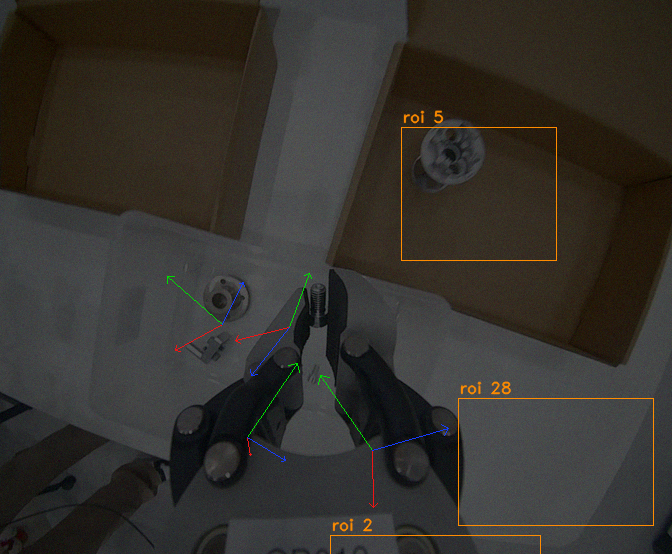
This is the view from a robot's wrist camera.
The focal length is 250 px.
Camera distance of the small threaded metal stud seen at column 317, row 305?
Around 4.7 in.

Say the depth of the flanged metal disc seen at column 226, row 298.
Around 11.8 in.

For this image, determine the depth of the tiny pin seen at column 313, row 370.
Around 12.5 in.

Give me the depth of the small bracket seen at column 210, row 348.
Around 11.5 in.

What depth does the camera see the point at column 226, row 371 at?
Around 12.6 in.

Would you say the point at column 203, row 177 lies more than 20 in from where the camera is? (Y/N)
N.

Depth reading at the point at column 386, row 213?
Around 11.3 in.

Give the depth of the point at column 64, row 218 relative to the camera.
Around 12.2 in.

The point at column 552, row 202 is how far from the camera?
Around 11.1 in.

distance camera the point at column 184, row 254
Around 11.9 in.

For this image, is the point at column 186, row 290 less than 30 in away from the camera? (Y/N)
Y.

